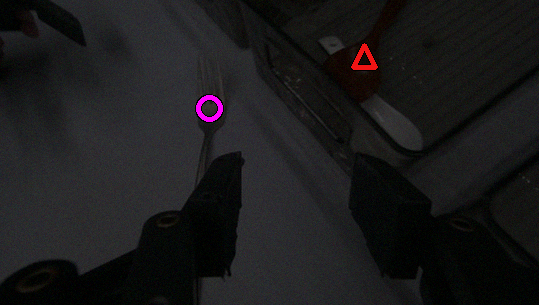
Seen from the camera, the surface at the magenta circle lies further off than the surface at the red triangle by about 4 centimeters.
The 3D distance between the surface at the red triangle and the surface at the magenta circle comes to 13 centimeters.
